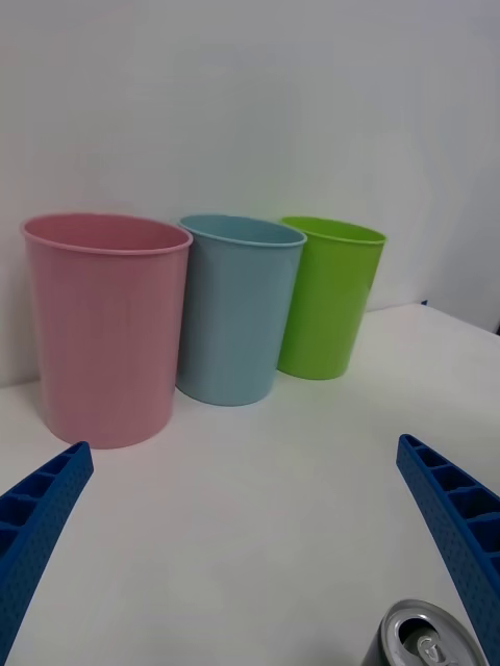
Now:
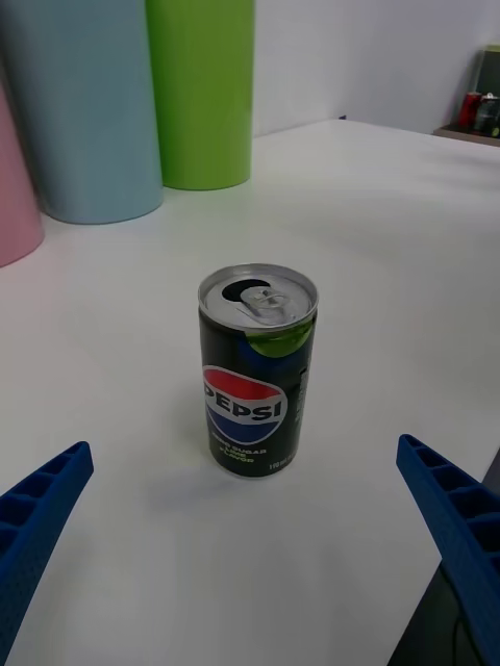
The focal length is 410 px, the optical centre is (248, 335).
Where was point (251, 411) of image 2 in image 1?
out of view
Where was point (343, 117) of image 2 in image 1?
[425, 301]
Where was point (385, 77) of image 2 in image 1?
[469, 270]
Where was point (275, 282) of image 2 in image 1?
[442, 630]
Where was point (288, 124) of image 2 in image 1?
[378, 305]
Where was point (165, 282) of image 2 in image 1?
[282, 496]
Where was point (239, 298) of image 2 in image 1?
[416, 649]
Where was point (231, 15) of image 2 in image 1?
[365, 258]
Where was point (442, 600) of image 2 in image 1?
out of view
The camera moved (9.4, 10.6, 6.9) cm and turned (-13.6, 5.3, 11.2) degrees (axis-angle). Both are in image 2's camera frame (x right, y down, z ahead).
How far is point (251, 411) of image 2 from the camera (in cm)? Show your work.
Same point in image 1: out of view, so can't triangulate
Estimated depth ≈ 18.7 cm
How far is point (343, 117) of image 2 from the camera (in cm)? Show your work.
Same point in image 1: (425, 301)
Lens distortion: small
Without the rotation = (425, 301) rotated by (13.6, -5.3, -11.2) degrees = (371, 171)
Disparity in y = 171 − 117 = 54 px
Pixels from centre = 171 − 335 = -164 px
Depth = (focal length × move down − pixels from centre × move ahead) ÷ disparity = (410 × 10.6 − (-164) × 6.9) ÷ 54 = (4346 − (-1131.6)) ÷ 54 = 5477.6 ÷ 54 = 101.4 cm
